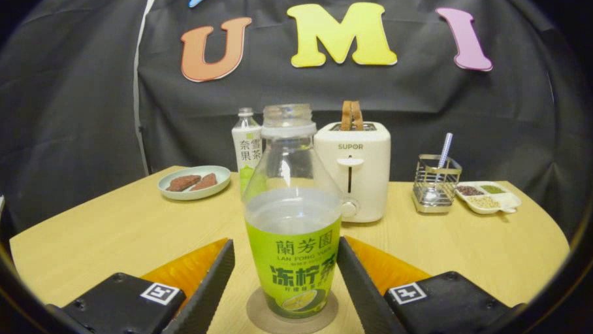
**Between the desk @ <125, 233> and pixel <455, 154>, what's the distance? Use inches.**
34.2in.

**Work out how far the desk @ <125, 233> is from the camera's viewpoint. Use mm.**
267mm.

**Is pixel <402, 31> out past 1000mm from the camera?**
No.

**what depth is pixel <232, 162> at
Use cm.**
70.6cm.

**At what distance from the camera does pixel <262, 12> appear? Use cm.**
52.5cm.

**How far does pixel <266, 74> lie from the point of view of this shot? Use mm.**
592mm.

